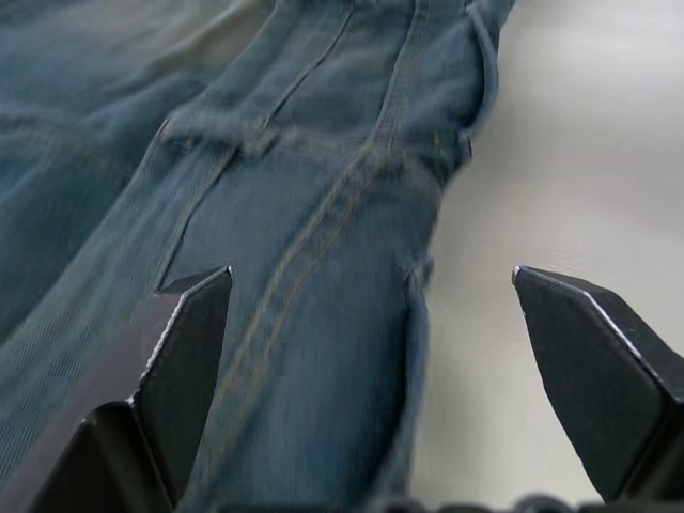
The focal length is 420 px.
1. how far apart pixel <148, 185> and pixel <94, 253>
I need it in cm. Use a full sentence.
The straight-line distance between pixel <148, 185> and pixel <94, 253> is 3.5 centimetres.
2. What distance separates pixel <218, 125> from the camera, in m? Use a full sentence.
Measured from the camera, pixel <218, 125> is 0.177 metres away.
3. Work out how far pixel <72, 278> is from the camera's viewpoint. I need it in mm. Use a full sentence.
In camera coordinates, pixel <72, 278> has a depth of 148 millimetres.
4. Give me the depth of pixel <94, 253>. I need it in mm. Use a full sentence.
Pixel <94, 253> sits 153 millimetres from the camera.
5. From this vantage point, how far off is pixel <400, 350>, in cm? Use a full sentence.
Pixel <400, 350> sits 12.3 centimetres from the camera.
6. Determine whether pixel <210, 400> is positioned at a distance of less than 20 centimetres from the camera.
yes
